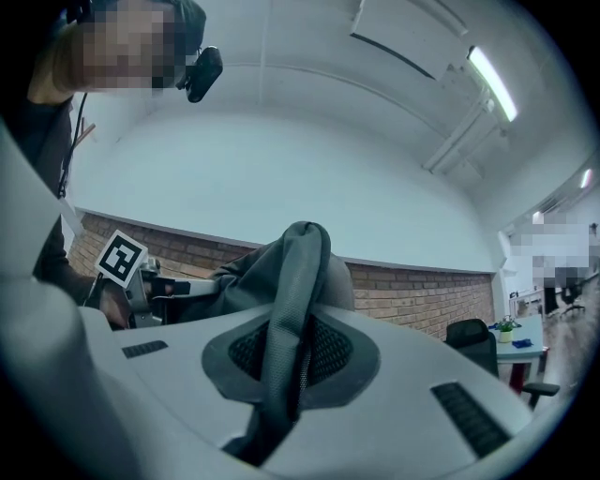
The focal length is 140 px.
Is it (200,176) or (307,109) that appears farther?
(307,109)

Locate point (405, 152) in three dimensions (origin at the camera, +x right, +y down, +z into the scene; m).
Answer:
(1.368, -1.091, 1.416)

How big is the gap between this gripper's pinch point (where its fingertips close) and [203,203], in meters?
0.772

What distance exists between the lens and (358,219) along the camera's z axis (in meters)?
0.796

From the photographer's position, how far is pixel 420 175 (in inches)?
49.53

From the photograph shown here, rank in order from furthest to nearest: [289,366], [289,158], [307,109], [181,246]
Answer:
1. [307,109]
2. [289,158]
3. [181,246]
4. [289,366]

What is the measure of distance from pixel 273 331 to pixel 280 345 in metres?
0.010

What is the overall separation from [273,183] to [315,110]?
1265 millimetres

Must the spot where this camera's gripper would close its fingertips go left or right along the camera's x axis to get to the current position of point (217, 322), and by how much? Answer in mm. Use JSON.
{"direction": "left", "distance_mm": 40}

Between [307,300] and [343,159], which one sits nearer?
[307,300]

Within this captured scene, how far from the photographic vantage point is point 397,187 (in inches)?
40.51

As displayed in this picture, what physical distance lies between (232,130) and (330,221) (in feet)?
3.530

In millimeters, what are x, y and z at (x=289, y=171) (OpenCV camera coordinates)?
(-62, -415, 846)

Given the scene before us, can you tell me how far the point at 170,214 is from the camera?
1.966 feet

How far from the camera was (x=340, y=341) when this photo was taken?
0.065 meters

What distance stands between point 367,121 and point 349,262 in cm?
169.3

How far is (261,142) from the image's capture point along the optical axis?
0.916 metres

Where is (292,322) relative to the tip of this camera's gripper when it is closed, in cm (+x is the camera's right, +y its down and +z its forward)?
(0.3, 0.1, -2.3)

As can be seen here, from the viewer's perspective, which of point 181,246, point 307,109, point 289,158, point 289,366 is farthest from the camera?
point 307,109

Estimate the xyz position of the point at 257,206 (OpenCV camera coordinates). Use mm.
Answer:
(-214, -156, 706)

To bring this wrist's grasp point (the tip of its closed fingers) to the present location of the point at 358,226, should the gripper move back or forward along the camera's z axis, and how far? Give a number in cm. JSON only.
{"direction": "forward", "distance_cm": 67.1}

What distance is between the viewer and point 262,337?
0.077 metres

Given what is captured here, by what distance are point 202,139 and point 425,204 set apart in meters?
1.998

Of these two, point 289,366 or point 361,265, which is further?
point 361,265

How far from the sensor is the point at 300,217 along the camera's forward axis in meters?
0.728

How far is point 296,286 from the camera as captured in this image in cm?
9.3

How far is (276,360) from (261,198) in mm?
741
